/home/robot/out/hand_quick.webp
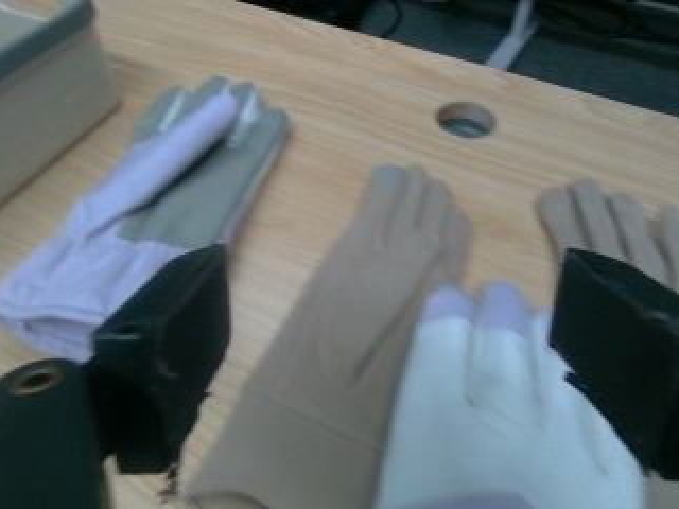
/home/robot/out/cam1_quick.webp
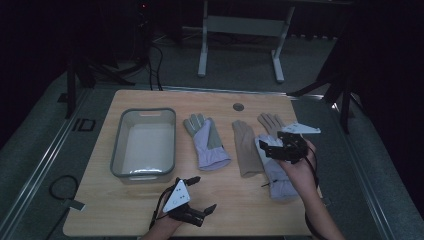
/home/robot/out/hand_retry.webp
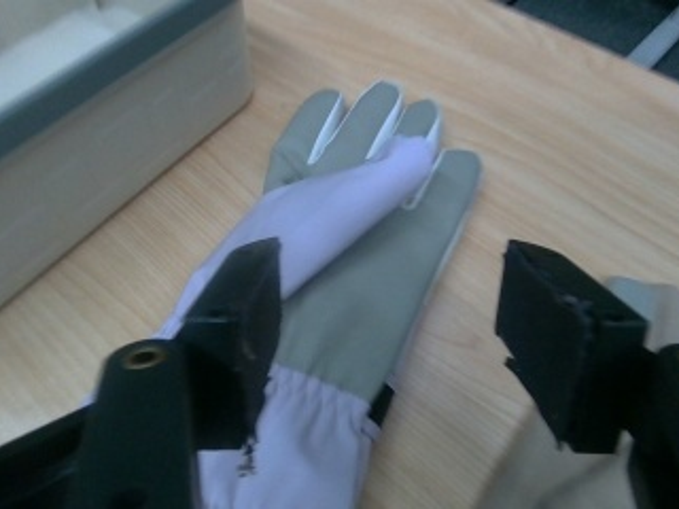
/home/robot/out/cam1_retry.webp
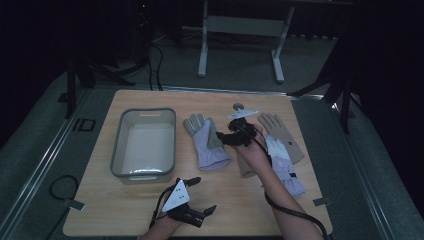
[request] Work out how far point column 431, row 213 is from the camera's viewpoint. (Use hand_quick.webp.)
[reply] 0.304 metres from the camera.
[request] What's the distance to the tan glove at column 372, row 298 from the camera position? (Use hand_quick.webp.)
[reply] That's 0.258 metres.
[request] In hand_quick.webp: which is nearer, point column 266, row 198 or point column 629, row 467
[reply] That's point column 629, row 467.
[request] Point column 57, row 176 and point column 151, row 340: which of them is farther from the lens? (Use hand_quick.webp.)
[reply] Looks like point column 57, row 176.
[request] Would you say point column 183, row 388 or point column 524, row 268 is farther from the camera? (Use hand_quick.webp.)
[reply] point column 524, row 268
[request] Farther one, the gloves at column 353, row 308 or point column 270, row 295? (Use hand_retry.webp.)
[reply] Farther: the gloves at column 353, row 308
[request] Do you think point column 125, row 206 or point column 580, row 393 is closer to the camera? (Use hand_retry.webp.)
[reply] Point column 580, row 393, by the look of it.
